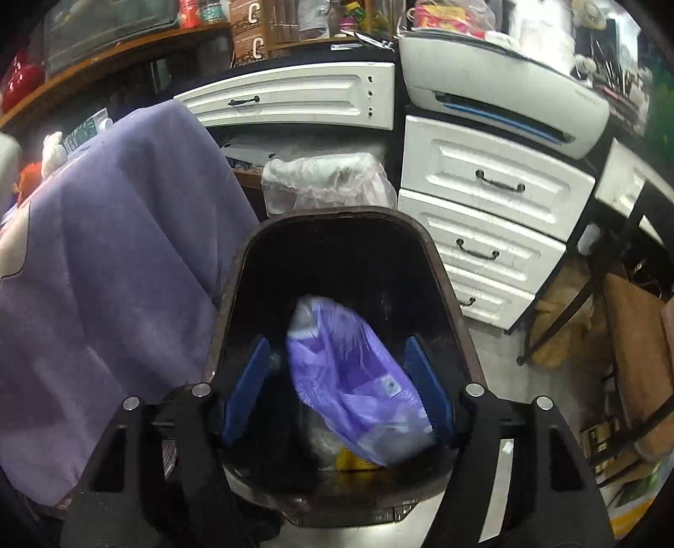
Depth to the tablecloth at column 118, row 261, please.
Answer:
About 0.12 metres
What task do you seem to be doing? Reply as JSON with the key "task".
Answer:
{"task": "dropping a purple plastic wrapper into a bin"}
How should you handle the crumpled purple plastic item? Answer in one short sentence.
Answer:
Grip it gently but securely, since thin plastic can tear or slip.
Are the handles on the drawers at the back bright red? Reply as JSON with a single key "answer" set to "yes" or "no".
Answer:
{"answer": "no"}
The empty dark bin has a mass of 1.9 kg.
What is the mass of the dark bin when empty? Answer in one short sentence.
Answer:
The dark bin has a mass of 1.9 kg when empty.
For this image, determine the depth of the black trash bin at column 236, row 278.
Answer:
About 0.24 metres
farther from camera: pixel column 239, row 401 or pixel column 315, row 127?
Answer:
Pixel column 315, row 127
